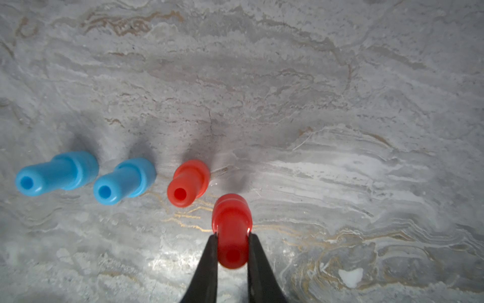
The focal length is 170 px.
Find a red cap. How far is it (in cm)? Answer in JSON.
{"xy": [189, 185], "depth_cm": 10.3}
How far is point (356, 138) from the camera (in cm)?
13.6
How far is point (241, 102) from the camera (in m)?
0.13
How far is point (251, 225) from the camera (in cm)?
10.5
